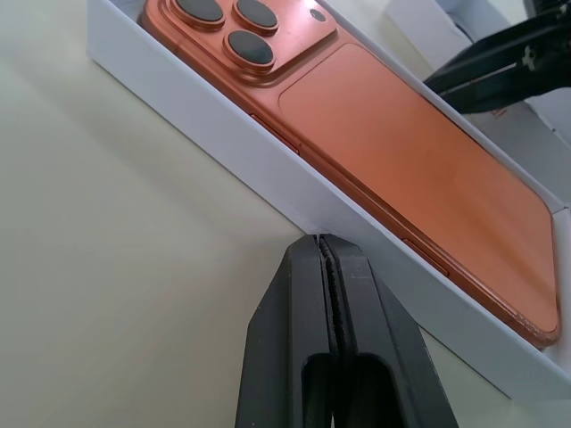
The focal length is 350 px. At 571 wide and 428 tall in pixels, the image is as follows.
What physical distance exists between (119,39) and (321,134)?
0.061 metres

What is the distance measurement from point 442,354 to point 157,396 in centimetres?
8.0

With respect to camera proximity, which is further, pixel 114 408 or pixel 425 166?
pixel 425 166

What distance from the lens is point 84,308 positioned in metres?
0.077

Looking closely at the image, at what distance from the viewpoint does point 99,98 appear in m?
0.102

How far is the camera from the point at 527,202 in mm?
137

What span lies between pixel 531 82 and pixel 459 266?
11.0cm

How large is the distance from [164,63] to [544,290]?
13.0cm

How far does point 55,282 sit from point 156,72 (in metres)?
0.059

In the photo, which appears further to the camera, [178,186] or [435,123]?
[435,123]

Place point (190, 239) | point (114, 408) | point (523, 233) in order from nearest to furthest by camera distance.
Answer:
1. point (114, 408)
2. point (190, 239)
3. point (523, 233)

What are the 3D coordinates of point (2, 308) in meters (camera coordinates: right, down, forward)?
(-0.058, 0.019, 0.071)

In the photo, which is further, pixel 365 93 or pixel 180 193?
pixel 365 93

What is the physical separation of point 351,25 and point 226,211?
0.106 m

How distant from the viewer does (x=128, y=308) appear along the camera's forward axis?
3.14 inches

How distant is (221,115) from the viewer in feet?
0.309

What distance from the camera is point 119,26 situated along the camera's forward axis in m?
0.092

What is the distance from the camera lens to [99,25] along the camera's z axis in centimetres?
9.6

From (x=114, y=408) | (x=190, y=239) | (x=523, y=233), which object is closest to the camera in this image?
(x=114, y=408)

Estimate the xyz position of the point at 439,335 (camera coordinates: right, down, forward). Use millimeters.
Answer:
(45, 36, 103)

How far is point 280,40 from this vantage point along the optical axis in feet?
0.376

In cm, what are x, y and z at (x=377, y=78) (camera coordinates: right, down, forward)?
(3.6, -5.4, 13.8)

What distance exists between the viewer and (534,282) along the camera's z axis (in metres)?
0.108
